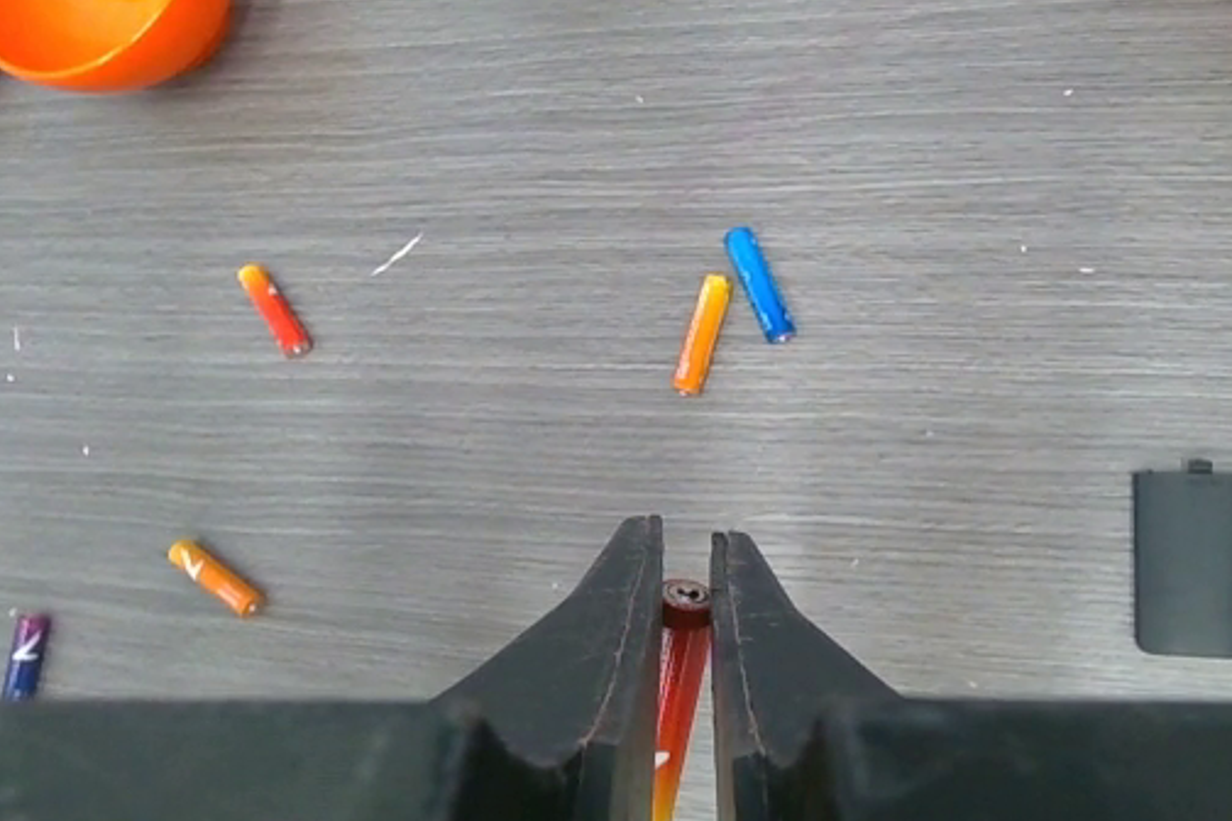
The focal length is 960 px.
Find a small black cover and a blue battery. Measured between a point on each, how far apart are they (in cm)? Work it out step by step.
Small black cover: pixel (1201, 521), depth ≈ 29.1 cm
Blue battery: pixel (744, 252), depth ≈ 33.4 cm
Offset in the image plane ≈ 16.5 cm
Depth offset = 33.4 − 29.1 = 4.3 cm
Straight-line distance = √(offset in the image plane² + depth offset²) = √(16.5² + 4.3²) = 17.1 cm
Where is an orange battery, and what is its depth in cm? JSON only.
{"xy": [187, 553], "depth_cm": 36.8}
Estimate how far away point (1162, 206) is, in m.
0.313
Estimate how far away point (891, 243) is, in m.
0.332
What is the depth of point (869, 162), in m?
0.338
